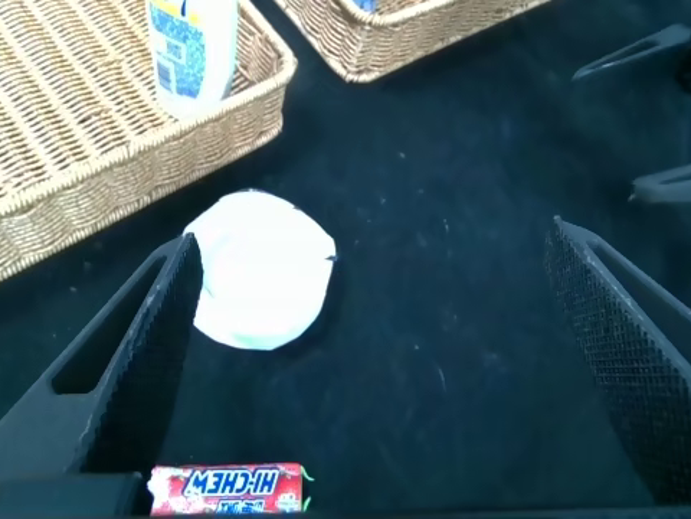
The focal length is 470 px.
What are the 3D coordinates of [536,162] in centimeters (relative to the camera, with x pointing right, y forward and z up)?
(18.0, 44.1, 9.2)

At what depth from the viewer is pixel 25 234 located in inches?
10.56

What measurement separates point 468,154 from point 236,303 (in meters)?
0.254

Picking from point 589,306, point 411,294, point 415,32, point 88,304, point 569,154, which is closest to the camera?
point 589,306

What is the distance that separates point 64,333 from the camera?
28.3 cm

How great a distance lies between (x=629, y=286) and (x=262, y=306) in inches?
9.16

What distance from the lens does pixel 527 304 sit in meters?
0.373

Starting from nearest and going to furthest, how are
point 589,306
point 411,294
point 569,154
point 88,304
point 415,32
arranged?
point 589,306, point 88,304, point 411,294, point 415,32, point 569,154

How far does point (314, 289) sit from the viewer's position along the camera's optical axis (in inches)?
11.96

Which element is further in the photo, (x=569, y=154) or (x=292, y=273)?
(x=569, y=154)

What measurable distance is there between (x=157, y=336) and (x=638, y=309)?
9.3 cm

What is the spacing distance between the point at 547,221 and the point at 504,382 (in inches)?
6.20

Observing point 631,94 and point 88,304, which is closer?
point 88,304

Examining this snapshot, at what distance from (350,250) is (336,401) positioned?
0.113m

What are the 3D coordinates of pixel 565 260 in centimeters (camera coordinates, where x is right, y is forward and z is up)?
(5.2, 11.1, 0.0)

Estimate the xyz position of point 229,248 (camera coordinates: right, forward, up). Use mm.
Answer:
(-79, 314, 7)

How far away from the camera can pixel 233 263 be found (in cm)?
31.1

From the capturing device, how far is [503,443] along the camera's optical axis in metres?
0.320

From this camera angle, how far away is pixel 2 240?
0.259 m

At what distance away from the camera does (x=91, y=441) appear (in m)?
0.068

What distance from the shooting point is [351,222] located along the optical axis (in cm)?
36.6

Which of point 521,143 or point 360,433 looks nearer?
point 360,433

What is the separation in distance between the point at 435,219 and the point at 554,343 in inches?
5.28
